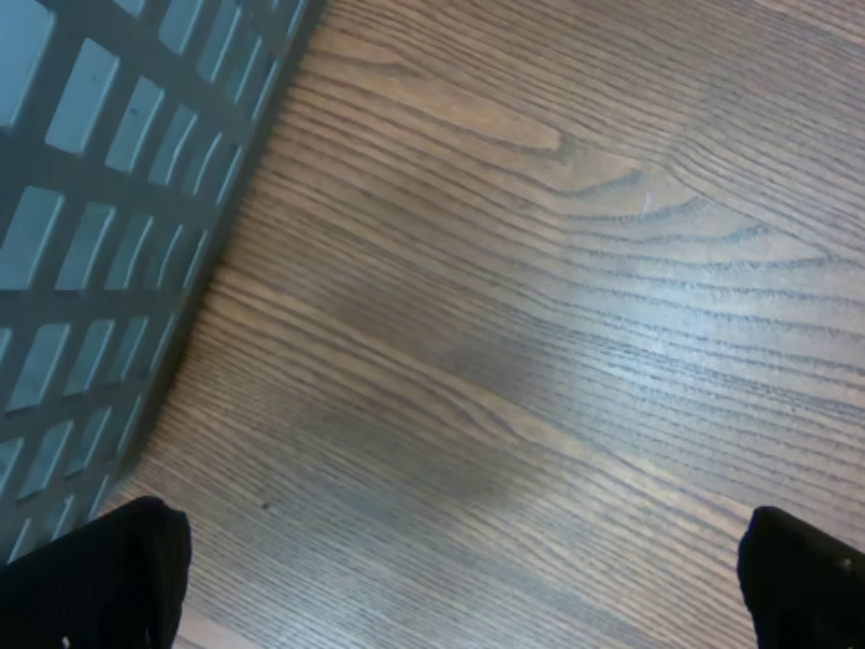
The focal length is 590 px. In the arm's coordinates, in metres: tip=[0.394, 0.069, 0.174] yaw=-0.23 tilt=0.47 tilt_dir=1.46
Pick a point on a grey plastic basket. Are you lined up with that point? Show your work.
Grey plastic basket: pixel (44, 237)
Going straight down, the gripper lands at: (477, 400)
Error right in the picture ≈ -0.104 m
Error up in the picture ≈ 0.056 m
Picture right, in the arm's axes = (cos(yaw), sin(yaw)) = (cos(-0.23), sin(-0.23)) = (0.974, -0.228)
Picture up, in the arm's axes = (-sin(yaw), cos(yaw)) = (0.228, 0.974)
Move = error right * picture right + error up * picture up = -0.104 * (0.974, -0.228) + 0.056 * (0.228, 0.974) = (-0.089, 0.078) m
Goal = tip + move = (0.394, 0.069) + (-0.089, 0.078) = (0.305, 0.147) m
Length of the move = sqrt((-0.089)^2 + 0.078^2) = 0.118 m
Lined up (within 0.02 m)? 0.118 >= 0.02, so no
